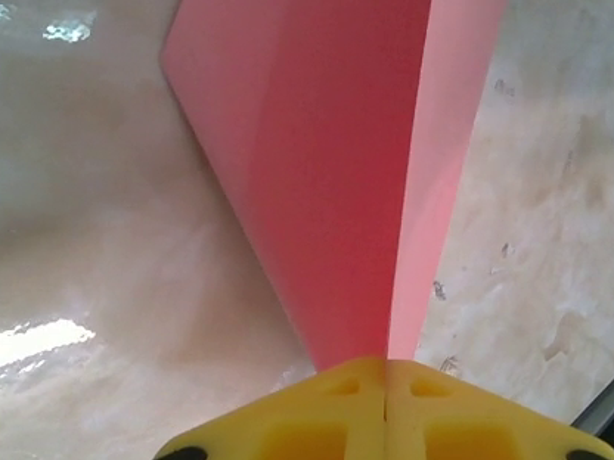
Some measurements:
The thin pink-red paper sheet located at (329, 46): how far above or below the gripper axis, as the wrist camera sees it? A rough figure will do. up: 47 mm
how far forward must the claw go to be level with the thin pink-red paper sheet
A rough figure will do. 33 mm
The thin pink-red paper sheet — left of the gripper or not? yes
